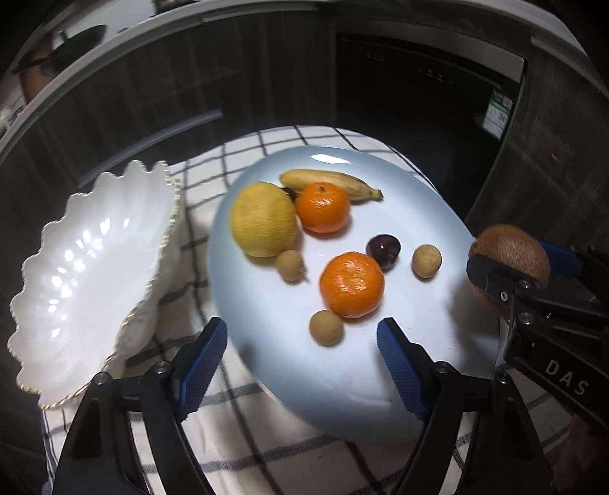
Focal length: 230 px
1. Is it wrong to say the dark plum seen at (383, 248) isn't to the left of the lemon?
No.
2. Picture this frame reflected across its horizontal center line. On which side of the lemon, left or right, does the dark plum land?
Right.
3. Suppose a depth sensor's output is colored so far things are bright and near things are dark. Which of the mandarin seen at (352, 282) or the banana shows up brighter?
The banana.
